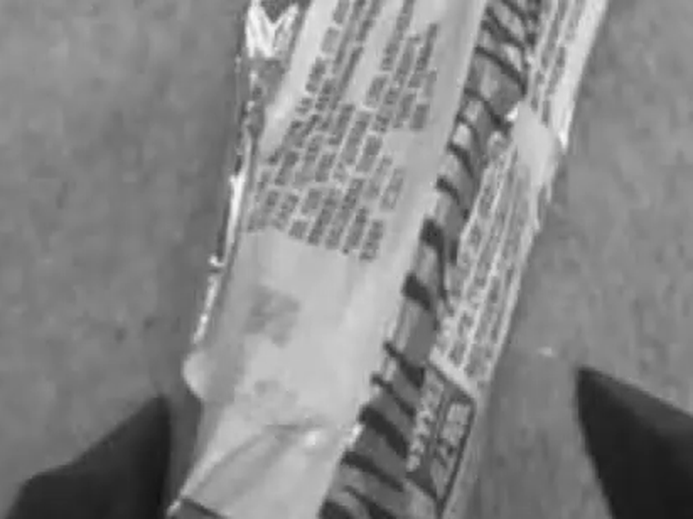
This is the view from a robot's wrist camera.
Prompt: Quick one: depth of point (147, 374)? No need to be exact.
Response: 14cm.

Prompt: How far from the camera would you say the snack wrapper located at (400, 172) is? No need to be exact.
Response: 14cm.

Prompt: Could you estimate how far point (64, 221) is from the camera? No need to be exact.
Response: 15cm.

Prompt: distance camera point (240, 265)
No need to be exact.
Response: 13cm.

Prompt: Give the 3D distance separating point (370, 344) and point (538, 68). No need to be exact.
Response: 6cm.

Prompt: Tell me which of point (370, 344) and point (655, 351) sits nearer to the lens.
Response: Point (370, 344).

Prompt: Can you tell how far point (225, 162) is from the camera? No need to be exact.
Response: 15cm.

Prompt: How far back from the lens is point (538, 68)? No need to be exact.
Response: 17cm.

